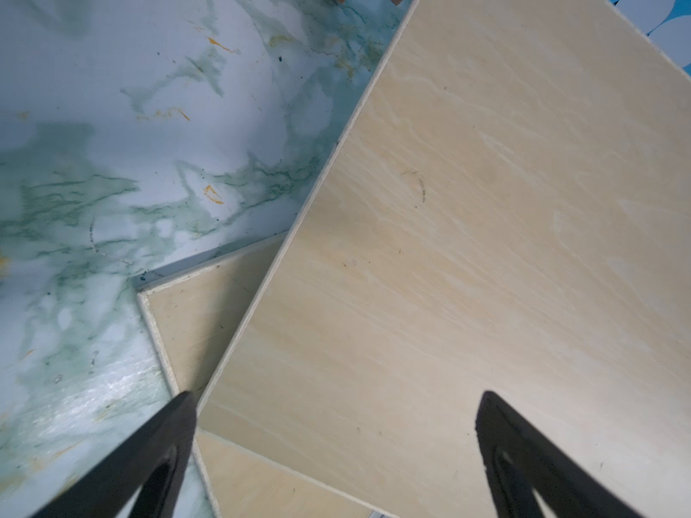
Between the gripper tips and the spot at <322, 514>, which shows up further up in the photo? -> the gripper tips
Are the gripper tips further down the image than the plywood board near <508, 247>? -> yes
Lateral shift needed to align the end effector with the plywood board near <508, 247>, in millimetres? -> 113 millimetres to the right
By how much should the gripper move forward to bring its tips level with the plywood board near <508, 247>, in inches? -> 4.0 inches
